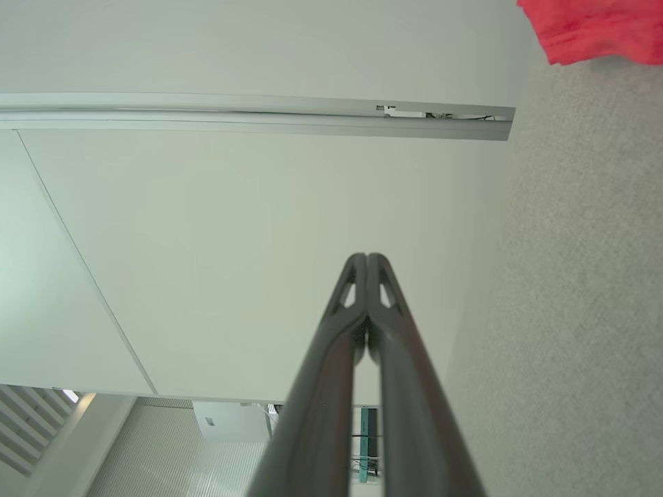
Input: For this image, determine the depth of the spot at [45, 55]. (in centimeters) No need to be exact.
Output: 68 cm.
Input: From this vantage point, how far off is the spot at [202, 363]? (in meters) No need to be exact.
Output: 1.15 m.
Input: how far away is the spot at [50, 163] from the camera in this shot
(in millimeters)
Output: 814 mm.
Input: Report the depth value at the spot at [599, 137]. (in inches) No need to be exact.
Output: 7 in.
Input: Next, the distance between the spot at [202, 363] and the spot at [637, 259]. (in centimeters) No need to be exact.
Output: 121 cm.
